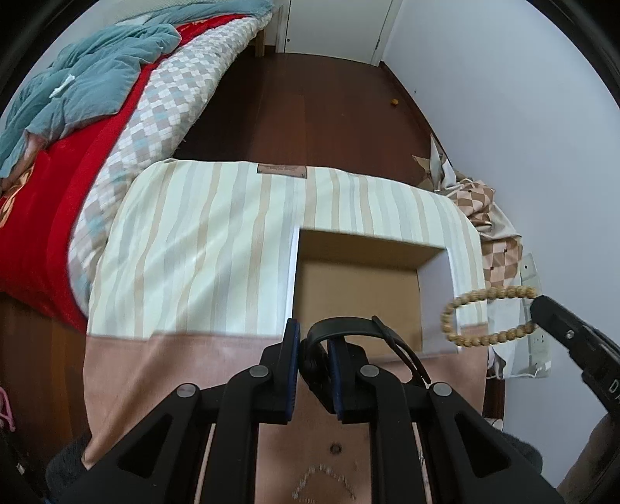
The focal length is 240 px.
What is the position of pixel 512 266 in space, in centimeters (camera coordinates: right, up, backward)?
(65.7, -1.3, -57.2)

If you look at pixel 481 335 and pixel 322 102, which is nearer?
pixel 481 335

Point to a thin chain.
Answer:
(322, 481)

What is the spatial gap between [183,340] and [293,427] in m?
0.155

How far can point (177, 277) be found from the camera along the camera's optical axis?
25.2 cm

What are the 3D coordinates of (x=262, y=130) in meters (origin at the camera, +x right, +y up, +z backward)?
(-0.237, 0.632, -0.997)

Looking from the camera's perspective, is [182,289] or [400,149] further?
[400,149]

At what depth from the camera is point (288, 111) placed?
1.089 m

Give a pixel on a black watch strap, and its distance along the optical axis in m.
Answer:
(349, 326), 0.111 m

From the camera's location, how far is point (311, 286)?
279 mm

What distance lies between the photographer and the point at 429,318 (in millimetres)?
268

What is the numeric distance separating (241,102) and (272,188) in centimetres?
114.8

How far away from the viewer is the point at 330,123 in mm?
1090

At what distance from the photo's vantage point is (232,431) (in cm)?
5.1

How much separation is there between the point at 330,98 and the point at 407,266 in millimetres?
1353

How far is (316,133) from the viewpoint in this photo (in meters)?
1.041

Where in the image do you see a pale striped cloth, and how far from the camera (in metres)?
[202, 248], 0.271 metres

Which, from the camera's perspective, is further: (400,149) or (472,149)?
(400,149)

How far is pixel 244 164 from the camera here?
0.333 metres

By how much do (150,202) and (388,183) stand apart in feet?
1.231
